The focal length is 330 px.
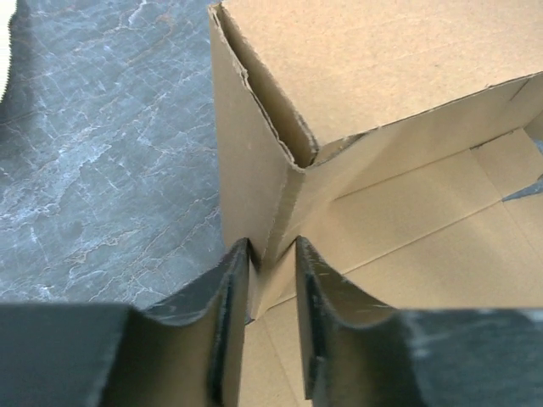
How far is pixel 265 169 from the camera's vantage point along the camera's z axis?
0.341 feet

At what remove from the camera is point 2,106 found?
264mm

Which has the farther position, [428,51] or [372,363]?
[428,51]

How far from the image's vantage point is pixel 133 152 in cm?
26.8

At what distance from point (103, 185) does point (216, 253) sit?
0.337 feet

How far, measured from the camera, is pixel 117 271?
0.233m

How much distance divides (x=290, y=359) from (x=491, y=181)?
251mm

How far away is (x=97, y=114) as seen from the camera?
27.5cm

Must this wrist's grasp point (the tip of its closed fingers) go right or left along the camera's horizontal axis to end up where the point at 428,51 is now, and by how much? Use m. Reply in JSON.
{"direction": "right", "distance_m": 0.047}

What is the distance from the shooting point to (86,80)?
28.5 centimetres

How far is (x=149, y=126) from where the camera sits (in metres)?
0.279

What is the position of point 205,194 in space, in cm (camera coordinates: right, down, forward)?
(-5.7, -0.8, 26.5)

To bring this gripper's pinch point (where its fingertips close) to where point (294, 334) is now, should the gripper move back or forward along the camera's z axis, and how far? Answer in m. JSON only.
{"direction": "forward", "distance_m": 0.088}

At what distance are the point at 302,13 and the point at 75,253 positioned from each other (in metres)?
0.221

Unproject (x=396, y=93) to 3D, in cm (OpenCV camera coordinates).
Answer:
(3.1, -2.9, 8.6)

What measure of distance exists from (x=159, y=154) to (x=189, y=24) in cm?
15.1

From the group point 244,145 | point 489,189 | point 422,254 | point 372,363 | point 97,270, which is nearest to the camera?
point 372,363

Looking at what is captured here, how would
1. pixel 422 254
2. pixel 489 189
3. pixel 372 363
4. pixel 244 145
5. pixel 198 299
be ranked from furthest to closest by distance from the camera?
pixel 489 189, pixel 422 254, pixel 244 145, pixel 198 299, pixel 372 363

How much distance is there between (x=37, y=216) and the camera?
0.237 meters

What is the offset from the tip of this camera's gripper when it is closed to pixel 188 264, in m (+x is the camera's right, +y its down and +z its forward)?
(-0.062, 0.025, 0.094)

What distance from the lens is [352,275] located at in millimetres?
259

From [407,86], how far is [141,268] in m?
0.213

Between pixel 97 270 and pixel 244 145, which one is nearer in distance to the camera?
pixel 244 145

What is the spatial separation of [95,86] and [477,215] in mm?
357

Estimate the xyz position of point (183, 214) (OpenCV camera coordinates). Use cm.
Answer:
(-7.2, 0.8, 25.6)

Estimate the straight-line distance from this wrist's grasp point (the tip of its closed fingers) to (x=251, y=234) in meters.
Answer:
0.011

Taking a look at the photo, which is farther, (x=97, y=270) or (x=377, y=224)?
(x=377, y=224)
